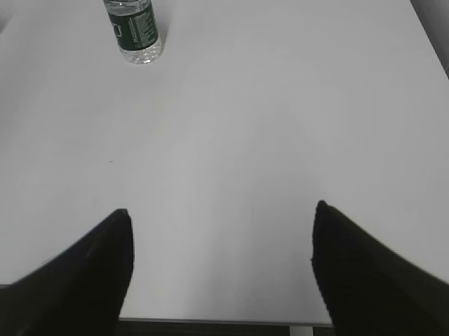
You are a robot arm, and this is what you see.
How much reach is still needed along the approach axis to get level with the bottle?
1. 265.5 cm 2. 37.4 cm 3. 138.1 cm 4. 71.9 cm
2
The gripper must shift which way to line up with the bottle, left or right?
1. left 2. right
1
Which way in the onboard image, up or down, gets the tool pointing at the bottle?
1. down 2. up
2
